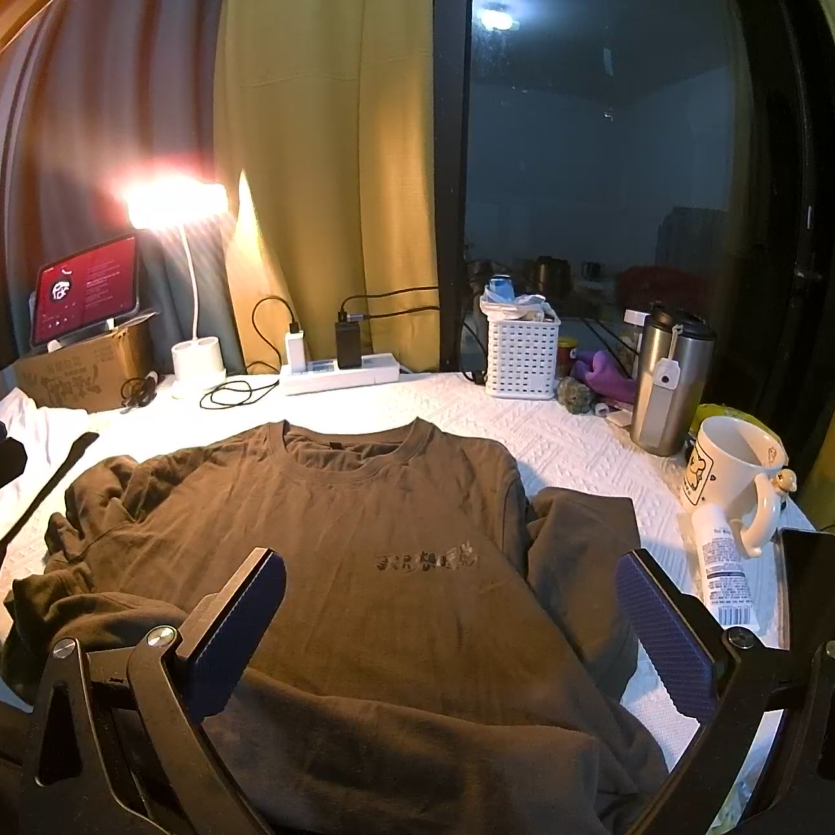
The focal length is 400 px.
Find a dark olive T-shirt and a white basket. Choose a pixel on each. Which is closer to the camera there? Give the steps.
Dark olive T-shirt: at (441, 668), depth: about 21.3 cm
White basket: at (523, 349), depth: about 51.7 cm
Comparison: 21.3 < 51.7
Closer: dark olive T-shirt
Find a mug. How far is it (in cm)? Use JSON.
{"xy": [734, 471], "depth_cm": 27.8}
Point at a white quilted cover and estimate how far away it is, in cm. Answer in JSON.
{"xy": [559, 448], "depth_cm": 44.3}
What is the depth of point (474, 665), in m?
0.21
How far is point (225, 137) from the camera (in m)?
0.36
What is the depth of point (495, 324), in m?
0.50
